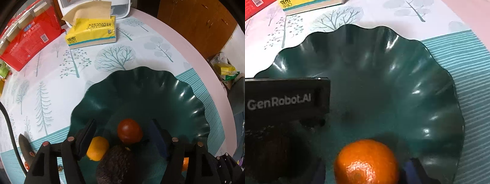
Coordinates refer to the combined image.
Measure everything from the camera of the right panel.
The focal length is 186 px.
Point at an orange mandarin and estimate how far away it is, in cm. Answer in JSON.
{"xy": [366, 171], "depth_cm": 11.0}
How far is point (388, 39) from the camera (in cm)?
18.6
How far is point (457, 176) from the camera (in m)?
0.13
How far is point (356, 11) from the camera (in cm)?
26.9
